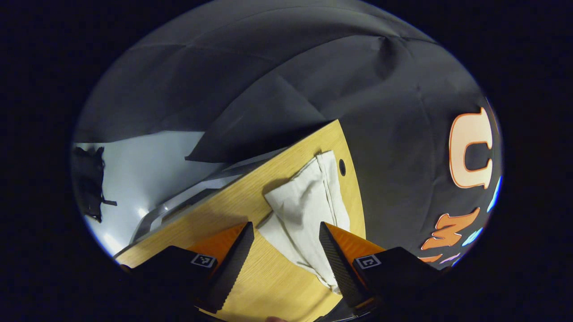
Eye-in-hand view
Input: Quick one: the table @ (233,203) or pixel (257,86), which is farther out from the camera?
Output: Pixel (257,86)
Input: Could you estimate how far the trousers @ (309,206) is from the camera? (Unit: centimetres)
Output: 17.5 cm
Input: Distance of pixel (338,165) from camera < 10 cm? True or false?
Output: False
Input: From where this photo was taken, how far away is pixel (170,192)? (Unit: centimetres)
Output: 55.3 cm
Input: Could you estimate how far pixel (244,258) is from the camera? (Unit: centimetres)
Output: 8.8 cm
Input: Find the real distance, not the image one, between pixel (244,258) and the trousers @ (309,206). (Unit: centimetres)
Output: 11.1 cm
